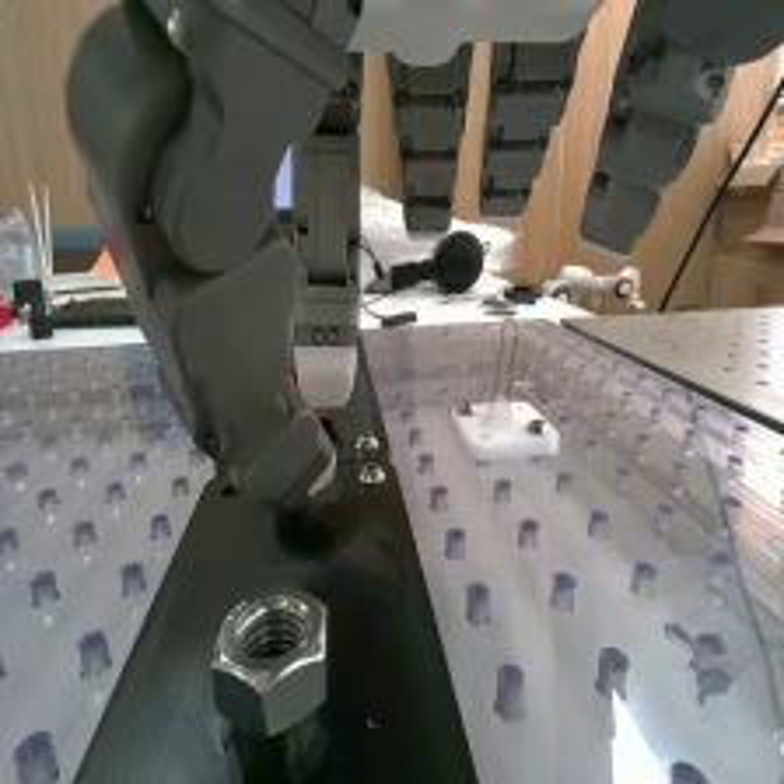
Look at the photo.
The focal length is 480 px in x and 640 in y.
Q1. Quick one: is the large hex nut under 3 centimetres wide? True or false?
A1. True.

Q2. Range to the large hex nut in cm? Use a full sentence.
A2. The range from the camera to the large hex nut is 7.4 centimetres.

